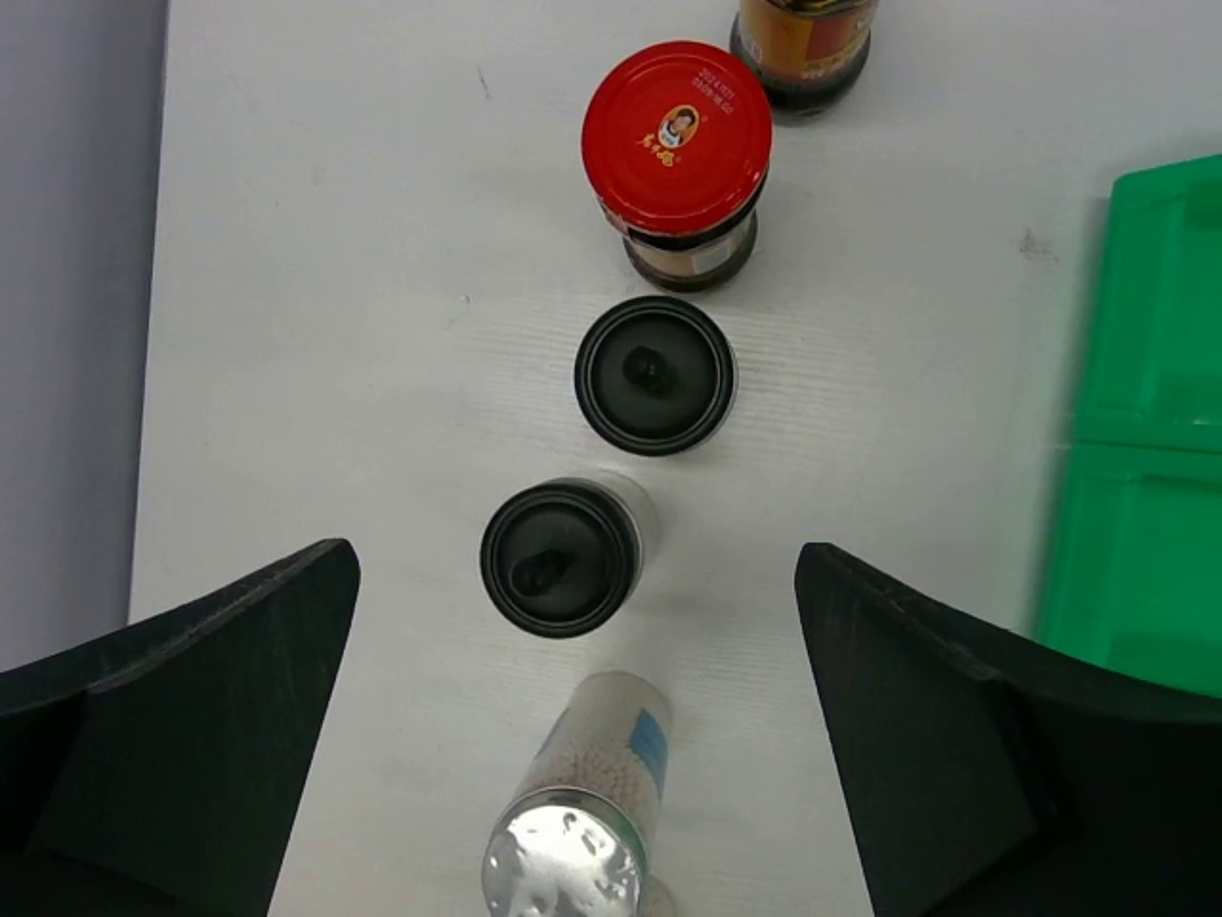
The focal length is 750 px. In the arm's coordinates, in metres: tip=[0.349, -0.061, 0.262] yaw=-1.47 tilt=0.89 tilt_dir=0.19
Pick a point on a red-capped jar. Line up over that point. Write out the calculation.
Red-capped jar: at (676, 134)
Spot straight below the gripper: (636, 512)
Error right in the image ≈ 0.017 m
Error up in the image ≈ 0.132 m
Image right, in the arm's axes = (cos(yaw), sin(yaw)) = (cos(-1.47), sin(-1.47)) = (0.101, -0.995)
Image up, in the arm's axes = (-sin(yaw), cos(yaw)) = (0.995, 0.101)
Move = error right × image right + error up × image up = 0.017 × (0.101, -0.995) + 0.132 × (0.995, 0.101) = (0.133, -0.004) m
Target = tip + move = (0.349, -0.061) + (0.133, -0.004) = (0.482, -0.065) m
Length of the move = √(0.133² + (-0.004)²) = 0.133 m
Already lined up (within 0.02 m)? 0.133 ≥ 0.02, so no
